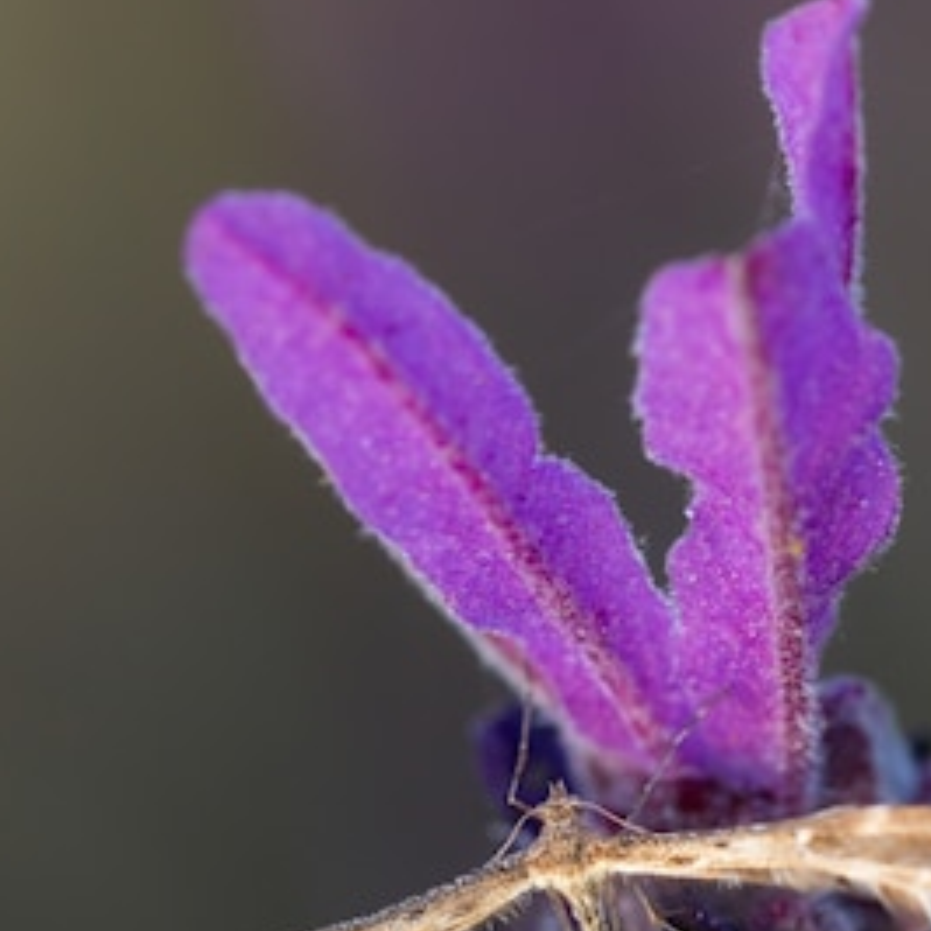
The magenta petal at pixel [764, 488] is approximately 0.5 cm in width.
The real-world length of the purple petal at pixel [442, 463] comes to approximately 1.4 cm.
